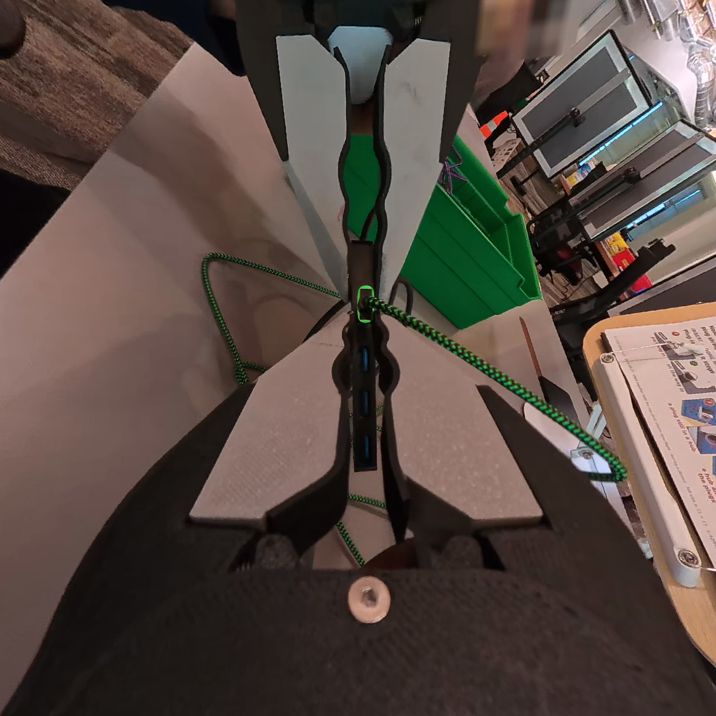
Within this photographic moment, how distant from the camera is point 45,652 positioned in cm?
5.0

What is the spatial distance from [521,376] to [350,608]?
0.533 metres

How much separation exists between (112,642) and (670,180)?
1230mm

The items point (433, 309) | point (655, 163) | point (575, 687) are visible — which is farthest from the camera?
point (655, 163)

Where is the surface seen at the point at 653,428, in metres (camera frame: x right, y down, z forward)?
(0.281, 0.065, 0.336)

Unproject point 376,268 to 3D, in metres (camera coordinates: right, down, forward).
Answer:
(0.009, -0.040, 0.159)

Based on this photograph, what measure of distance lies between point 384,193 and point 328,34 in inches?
2.40

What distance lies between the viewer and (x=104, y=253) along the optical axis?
20.6cm

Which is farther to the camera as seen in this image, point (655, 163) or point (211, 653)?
point (655, 163)

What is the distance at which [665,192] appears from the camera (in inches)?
33.39

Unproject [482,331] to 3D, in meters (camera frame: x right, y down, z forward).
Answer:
(0.176, -0.039, 0.501)

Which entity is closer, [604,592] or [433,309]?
[604,592]

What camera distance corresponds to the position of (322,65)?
0.434ft

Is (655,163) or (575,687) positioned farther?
(655,163)

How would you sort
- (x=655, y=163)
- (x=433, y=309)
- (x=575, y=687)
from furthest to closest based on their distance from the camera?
(x=655, y=163) > (x=433, y=309) > (x=575, y=687)

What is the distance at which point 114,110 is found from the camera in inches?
47.47

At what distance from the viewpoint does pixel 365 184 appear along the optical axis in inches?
13.38

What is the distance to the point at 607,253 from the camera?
8.059 ft

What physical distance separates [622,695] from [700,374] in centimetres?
44.5

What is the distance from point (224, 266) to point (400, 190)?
0.157 metres

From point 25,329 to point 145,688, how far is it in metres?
0.184

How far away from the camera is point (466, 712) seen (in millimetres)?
41

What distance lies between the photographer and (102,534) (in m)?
0.063
